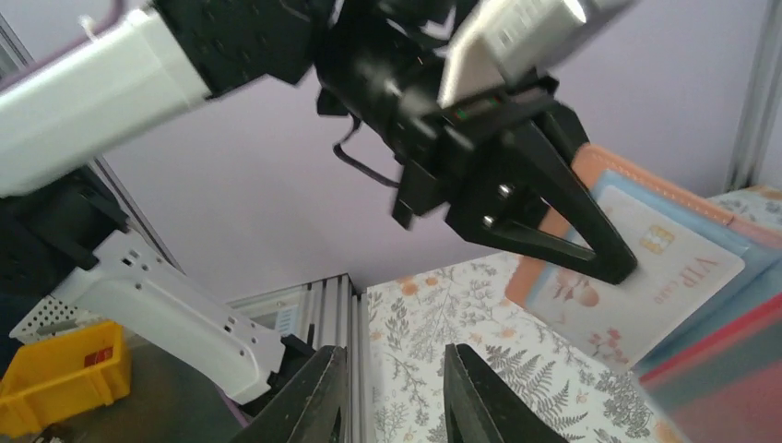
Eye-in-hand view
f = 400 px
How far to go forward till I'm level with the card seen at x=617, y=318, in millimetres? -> 76 mm
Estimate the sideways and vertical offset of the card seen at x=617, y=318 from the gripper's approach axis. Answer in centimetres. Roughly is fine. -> Right by 10 cm, down by 4 cm
